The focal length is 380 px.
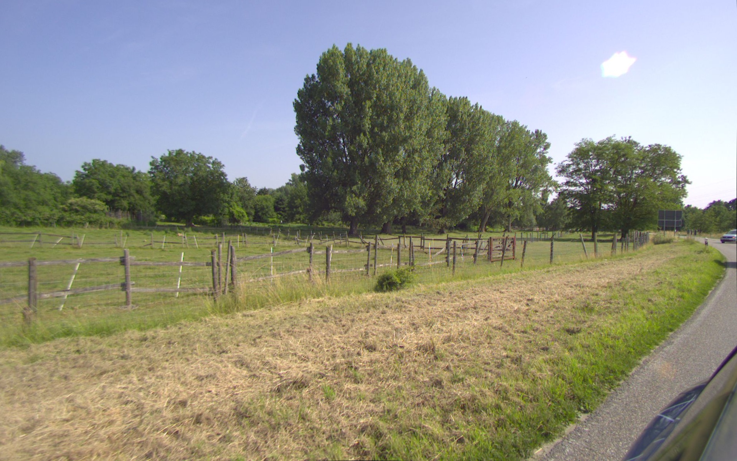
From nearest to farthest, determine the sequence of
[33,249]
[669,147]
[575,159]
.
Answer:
[33,249], [669,147], [575,159]

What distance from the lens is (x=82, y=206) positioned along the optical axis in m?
66.0

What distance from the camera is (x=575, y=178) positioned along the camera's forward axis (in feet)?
224

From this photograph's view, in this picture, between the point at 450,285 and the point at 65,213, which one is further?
the point at 65,213

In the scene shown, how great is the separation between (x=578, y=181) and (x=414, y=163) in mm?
35604

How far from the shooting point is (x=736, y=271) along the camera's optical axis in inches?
506

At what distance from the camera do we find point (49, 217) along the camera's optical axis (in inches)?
2285

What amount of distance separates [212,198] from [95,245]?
40.4 metres

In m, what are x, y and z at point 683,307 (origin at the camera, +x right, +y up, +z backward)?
(5.75, -1.41, -6.85)

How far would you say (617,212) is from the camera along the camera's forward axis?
2580 inches

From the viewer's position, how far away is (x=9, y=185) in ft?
250

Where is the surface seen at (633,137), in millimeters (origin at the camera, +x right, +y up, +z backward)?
(52731, 16710, -74438)

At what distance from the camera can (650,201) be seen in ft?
208

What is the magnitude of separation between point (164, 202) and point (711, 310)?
82.2m

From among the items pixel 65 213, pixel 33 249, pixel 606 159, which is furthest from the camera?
pixel 606 159

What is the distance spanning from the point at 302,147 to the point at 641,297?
60071 millimetres

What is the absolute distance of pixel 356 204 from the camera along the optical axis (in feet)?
188

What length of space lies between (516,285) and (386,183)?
5043cm

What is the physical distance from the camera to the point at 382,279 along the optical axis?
35.9ft

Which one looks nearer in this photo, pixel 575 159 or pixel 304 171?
pixel 304 171

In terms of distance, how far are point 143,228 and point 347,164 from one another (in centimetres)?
3762

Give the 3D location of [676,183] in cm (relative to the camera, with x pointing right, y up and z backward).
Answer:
(5766, 750, -7023)

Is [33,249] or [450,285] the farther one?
[33,249]
